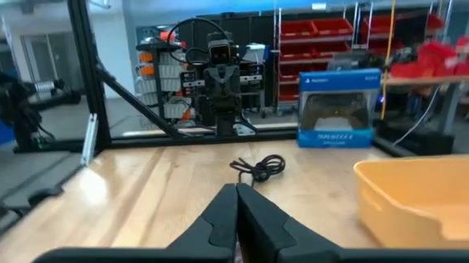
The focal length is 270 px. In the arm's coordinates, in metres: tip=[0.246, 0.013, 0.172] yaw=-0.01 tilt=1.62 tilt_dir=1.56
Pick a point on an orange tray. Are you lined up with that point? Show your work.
Orange tray: pixel (413, 197)
Spot straight below the gripper: below the image
Offset right in the image ≈ 0.285 m
Offset up in the image ≈ 0.258 m
Image right, in the arm's axes = (cos(yaw), sin(yaw)) = (cos(-0.01), sin(-0.01)) = (1.000, -0.010)
Image up, in the arm's axes = (-sin(yaw), cos(yaw)) = (0.010, 1.000)
Move = offset right * image right + offset up * image up = 0.285 * (1.000, -0.010) + 0.258 * (0.010, 1.000) = (0.288, 0.255) m
New position = tip + move = (0.246, 0.013) + (0.288, 0.255) = (0.534, 0.268) m
Distance to move = sqrt(0.288^2 + 0.255^2) = 0.385 m
Lined up (within 0.02 m)? 0.385 >= 0.02, so no
